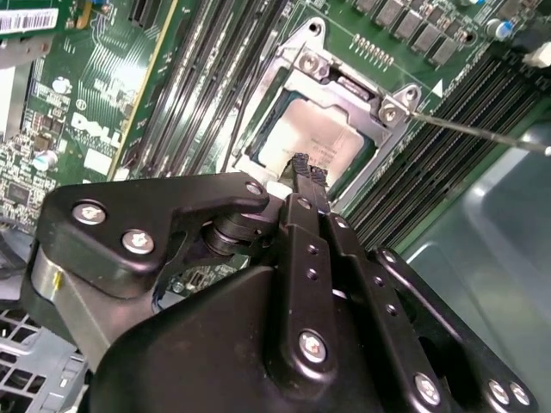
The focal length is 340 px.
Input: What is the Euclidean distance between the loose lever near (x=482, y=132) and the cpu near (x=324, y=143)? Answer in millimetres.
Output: 70 millimetres.
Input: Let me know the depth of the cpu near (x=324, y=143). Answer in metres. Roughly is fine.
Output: 0.17 metres.
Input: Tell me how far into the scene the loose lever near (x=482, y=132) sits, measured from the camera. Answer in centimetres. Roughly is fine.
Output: 12 centimetres.
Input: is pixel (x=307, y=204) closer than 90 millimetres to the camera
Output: Nope.
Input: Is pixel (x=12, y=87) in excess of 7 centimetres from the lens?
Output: Yep.
